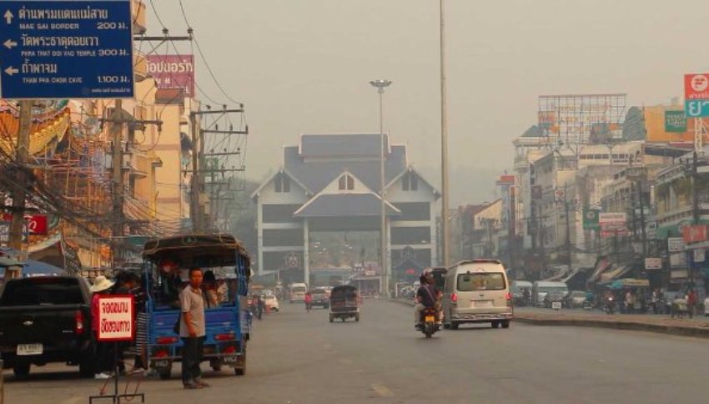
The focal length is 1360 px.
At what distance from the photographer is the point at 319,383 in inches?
766

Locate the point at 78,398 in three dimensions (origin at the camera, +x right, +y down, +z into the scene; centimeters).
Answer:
(-376, 268, 1861)

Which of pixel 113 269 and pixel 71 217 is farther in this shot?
pixel 113 269

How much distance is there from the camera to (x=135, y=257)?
1820 inches

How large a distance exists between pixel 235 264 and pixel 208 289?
116 cm

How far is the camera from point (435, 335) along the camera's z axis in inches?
1425

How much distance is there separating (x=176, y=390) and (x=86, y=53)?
523 cm

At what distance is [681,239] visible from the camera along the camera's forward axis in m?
77.9

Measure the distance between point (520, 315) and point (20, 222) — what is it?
2778 centimetres

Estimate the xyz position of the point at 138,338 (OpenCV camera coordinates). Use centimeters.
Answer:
(-349, 220, 2202)

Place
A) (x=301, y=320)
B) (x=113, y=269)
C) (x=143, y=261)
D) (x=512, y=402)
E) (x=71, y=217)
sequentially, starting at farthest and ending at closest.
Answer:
(x=301, y=320)
(x=113, y=269)
(x=71, y=217)
(x=143, y=261)
(x=512, y=402)

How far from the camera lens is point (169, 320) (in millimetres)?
21266

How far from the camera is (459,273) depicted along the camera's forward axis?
41.2 metres

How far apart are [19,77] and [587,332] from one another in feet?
64.1

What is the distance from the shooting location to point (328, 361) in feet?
84.5

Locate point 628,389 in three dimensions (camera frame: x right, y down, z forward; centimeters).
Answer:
(328, 224, 1631)

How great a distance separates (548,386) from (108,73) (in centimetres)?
830

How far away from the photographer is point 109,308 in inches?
658

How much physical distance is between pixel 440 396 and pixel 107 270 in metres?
29.9

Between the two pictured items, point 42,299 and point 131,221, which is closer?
point 42,299

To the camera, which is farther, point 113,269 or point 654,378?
point 113,269

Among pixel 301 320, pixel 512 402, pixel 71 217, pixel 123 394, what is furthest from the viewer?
pixel 301 320

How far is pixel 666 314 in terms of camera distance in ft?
224
